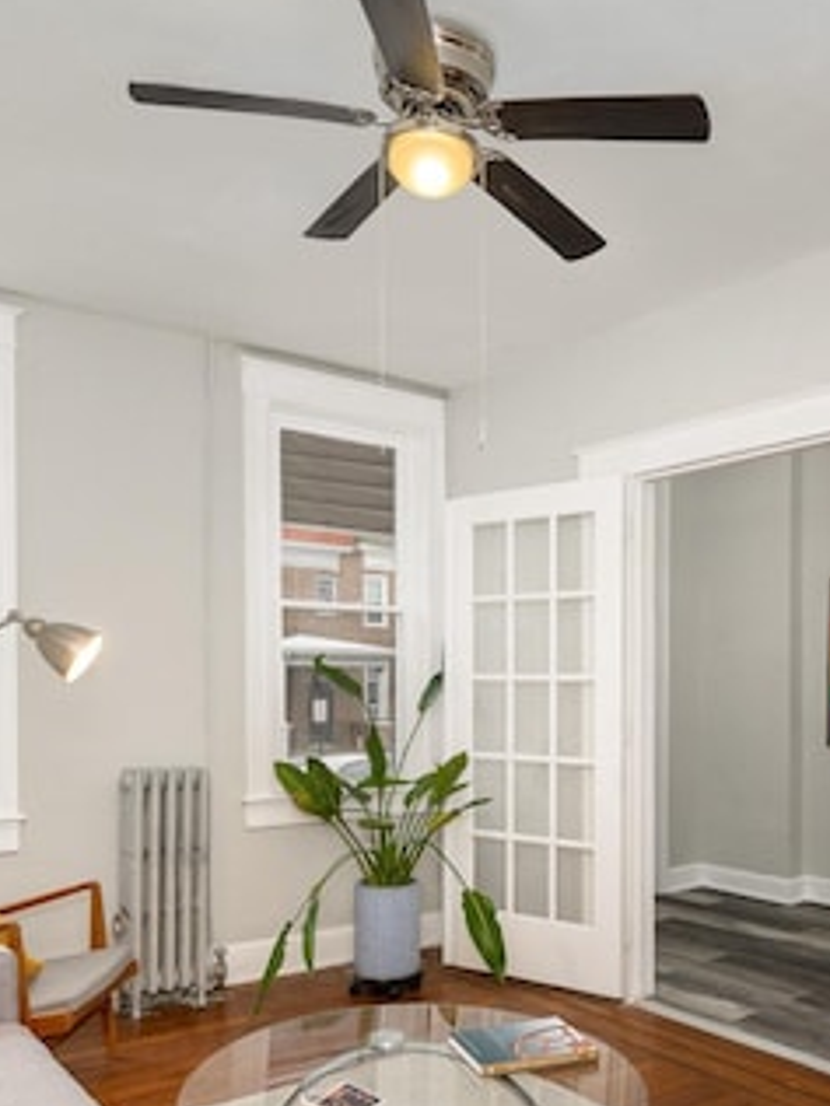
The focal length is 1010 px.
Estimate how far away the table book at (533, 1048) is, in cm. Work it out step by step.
Opposite edges: (457, 1052), (594, 1041)
Real size ≈ 34.7 cm
Size in pixels = √((594 - 457)² + (1052 - 1041)²) = 137 px
Distance = focal length × real size / size in pixels = 1010 × 34.7 / 137 = 255.8 cm
